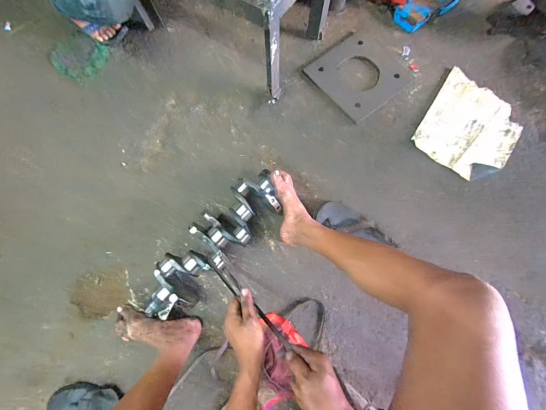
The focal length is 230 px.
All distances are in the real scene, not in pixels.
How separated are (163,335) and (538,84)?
4.914ft

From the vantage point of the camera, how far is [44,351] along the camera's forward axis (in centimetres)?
68.3

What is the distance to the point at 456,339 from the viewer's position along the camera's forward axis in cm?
34.8

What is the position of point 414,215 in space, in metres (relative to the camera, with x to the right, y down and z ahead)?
(0.483, 0.036, 0.783)

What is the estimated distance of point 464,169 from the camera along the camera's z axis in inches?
31.82

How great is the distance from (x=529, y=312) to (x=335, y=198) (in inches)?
27.21

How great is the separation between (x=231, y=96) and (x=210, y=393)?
975 mm

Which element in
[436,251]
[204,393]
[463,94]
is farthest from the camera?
[463,94]

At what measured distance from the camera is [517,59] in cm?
85.2

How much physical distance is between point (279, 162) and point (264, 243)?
284 millimetres

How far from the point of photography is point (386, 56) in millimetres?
903

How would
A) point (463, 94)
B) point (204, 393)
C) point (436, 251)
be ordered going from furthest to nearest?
1. point (463, 94)
2. point (436, 251)
3. point (204, 393)

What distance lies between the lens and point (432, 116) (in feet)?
2.749

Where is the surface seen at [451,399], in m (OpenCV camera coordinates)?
(0.255, 0.277, 0.328)

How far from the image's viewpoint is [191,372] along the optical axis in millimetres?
653

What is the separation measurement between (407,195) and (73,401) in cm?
115.6

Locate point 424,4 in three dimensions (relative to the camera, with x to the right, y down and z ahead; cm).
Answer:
(58.4, -77.4, 89.0)

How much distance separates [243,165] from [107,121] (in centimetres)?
55.1

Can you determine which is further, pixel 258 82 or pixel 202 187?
pixel 258 82

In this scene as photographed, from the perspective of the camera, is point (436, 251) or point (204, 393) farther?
point (436, 251)

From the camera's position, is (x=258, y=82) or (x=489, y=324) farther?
(x=258, y=82)

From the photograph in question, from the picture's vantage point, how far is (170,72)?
0.924 metres

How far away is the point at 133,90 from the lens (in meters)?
0.888
